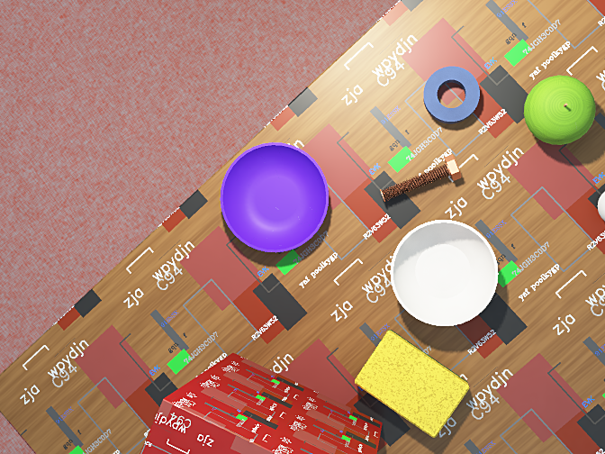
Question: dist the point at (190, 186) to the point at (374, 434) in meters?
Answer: 1.037

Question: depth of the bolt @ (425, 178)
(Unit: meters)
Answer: 0.983

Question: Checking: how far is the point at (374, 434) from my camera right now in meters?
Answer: 0.937

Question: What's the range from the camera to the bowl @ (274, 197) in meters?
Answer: 1.021

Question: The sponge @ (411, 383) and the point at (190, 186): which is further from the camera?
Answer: point at (190, 186)

